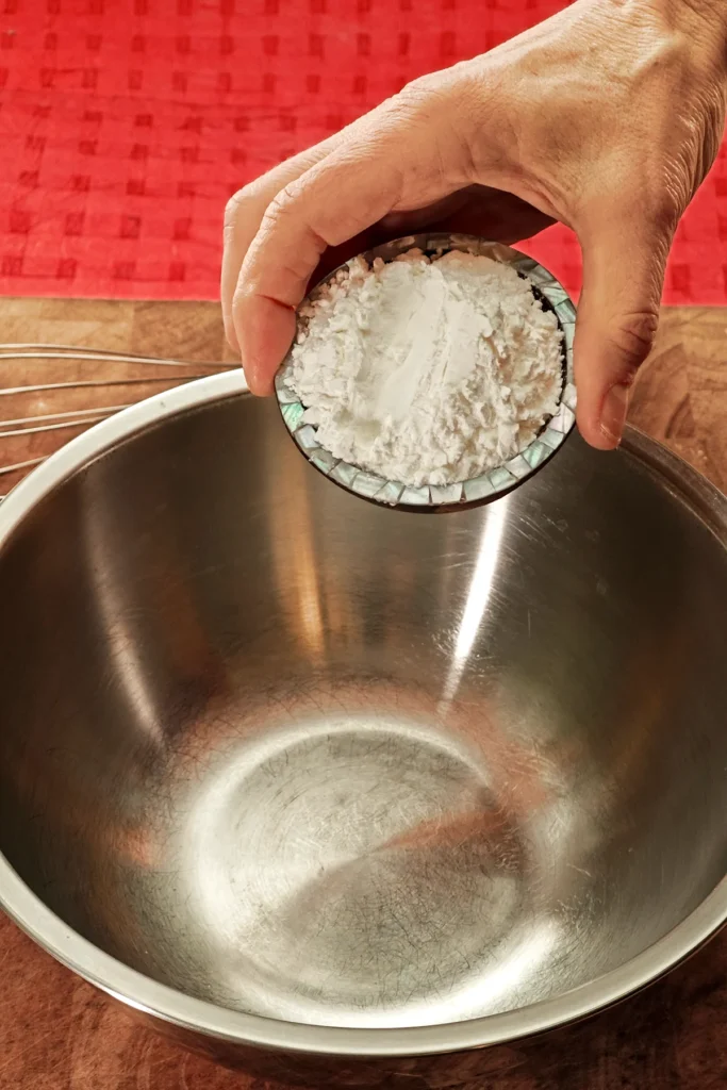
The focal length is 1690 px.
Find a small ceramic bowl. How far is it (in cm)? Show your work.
Pixel: (494, 475)
Edges: (357, 495), (555, 279)
Apparent size = sqrt((555 - 357)**2 + (495 - 279)**2) = 293 px
Physical size ~ 8.0 cm
Depth = focal length * physical size / apparent size = 1690 * 8.0 / 293 = 46.1 cm
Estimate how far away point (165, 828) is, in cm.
53.3
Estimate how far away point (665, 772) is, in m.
0.501
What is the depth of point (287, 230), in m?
0.467
